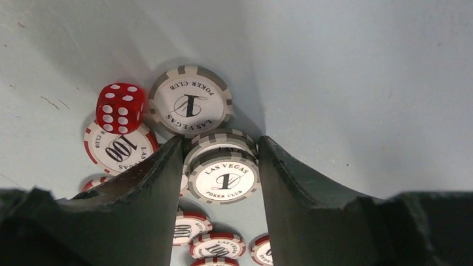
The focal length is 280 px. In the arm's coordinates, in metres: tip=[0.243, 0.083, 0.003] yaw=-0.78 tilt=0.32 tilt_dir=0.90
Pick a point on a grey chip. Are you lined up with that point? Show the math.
Grey chip: at (224, 181)
Where the gripper would land: (219, 143)
Offset right in the picture: about 0.003 m
Offset up in the picture: about -0.016 m
Picture right, in the arm's axes = (cos(yaw), sin(yaw)) = (cos(-0.78), sin(-0.78)) = (0.711, -0.703)
Picture up, in the arm's axes = (-sin(yaw), cos(yaw)) = (0.703, 0.711)
Move = offset right * picture right + offset up * picture up = 0.003 * (0.711, -0.703) + (-0.016) * (0.703, 0.711) = (-0.009, -0.013) m
New position = tip + move = (0.243, 0.083) + (-0.009, -0.013) = (0.234, 0.070) m
Distance to move = sqrt((-0.009)^2 + (-0.013)^2) = 0.016 m
Lined up (within 0.02 m)? 0.016 < 0.02, so yes
